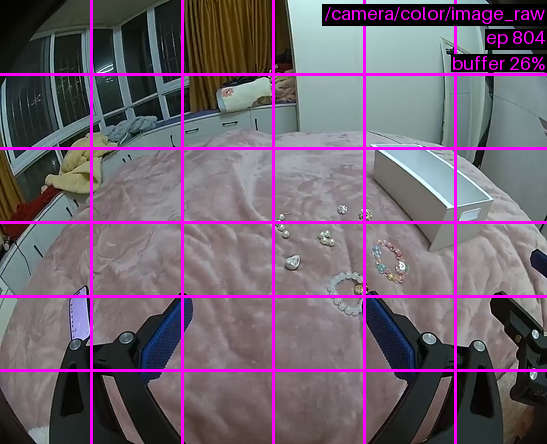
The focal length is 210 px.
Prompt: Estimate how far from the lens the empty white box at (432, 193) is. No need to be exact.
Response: 28 cm

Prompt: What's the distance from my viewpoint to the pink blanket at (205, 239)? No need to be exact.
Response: 33 cm

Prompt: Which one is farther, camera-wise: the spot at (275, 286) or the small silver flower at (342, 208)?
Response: the small silver flower at (342, 208)

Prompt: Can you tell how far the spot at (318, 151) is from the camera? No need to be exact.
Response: 63 cm

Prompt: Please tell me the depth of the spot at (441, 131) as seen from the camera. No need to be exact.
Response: 116 cm

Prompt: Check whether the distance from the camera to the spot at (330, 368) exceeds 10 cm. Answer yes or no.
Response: yes

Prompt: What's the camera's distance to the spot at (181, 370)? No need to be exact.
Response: 19 cm

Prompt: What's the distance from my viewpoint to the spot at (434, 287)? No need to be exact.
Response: 26 cm

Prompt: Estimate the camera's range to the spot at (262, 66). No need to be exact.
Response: 147 cm

